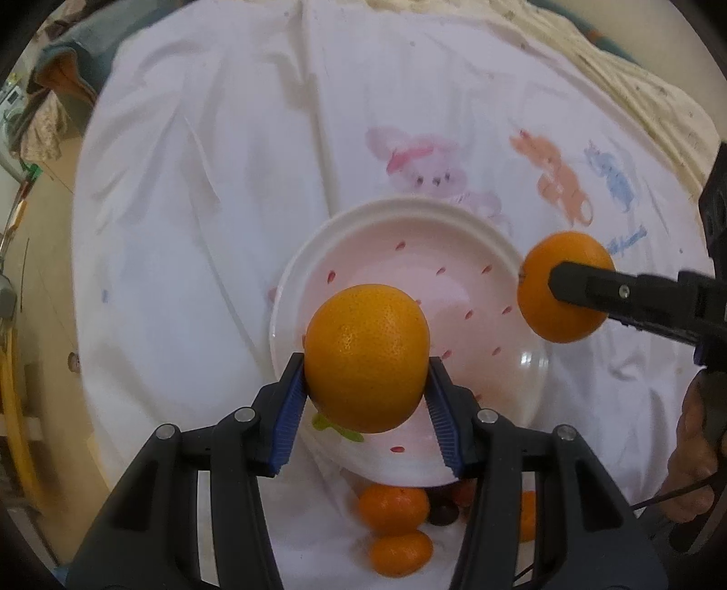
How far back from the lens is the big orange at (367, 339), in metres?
Approximately 0.092 m
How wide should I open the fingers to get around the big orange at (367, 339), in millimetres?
Approximately 46 mm
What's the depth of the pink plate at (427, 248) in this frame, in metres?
Approximately 0.209 m
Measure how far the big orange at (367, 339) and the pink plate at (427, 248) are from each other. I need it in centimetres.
Approximately 13.5 cm
